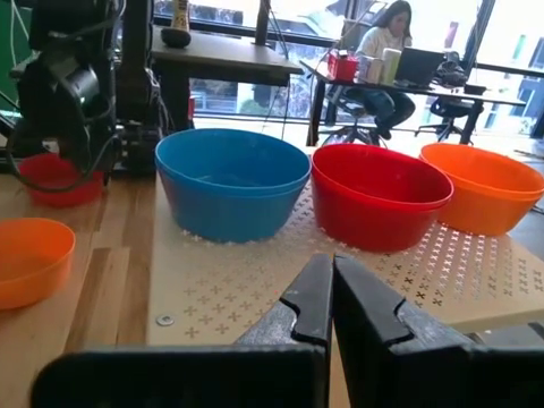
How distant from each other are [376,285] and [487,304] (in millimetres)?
208

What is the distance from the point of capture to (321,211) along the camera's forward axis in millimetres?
290

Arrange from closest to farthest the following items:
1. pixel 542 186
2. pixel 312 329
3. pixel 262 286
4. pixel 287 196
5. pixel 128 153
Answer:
pixel 312 329 < pixel 262 286 < pixel 287 196 < pixel 542 186 < pixel 128 153

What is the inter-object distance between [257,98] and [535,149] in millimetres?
3269

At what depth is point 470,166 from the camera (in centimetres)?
37.7

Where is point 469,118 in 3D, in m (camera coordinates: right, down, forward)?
(1.732, -0.750, 3.092)

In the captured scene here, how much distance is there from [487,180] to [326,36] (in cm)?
333.4

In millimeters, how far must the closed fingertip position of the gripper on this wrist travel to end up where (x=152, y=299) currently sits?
142

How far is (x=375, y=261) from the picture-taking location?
0.886 feet

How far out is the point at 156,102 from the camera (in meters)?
0.636

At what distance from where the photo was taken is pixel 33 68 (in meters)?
0.388

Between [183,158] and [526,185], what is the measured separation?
1.027ft

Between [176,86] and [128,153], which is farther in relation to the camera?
[176,86]

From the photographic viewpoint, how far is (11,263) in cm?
43.8

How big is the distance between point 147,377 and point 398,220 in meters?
0.239

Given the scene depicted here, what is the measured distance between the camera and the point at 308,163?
282 millimetres

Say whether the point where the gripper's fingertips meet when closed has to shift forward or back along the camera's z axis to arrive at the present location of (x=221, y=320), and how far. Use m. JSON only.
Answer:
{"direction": "forward", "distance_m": 0.098}

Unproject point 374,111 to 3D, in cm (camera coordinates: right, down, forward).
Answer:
(87.6, -78.5, 307.6)

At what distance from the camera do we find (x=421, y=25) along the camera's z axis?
3397 millimetres

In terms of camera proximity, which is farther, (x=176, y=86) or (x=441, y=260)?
(x=176, y=86)

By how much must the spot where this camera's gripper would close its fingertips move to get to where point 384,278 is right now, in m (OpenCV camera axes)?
(0.061, 0.033, 0.145)

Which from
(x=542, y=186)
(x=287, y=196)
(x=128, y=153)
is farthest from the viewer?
(x=128, y=153)

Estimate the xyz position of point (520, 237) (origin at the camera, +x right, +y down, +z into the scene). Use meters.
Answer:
(1.651, 0.222, 2.313)

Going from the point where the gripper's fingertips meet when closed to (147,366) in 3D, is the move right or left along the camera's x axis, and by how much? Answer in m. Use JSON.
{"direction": "left", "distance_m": 0.030}

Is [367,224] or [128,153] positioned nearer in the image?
[367,224]

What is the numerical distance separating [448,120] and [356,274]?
13.039ft

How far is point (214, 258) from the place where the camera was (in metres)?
0.254
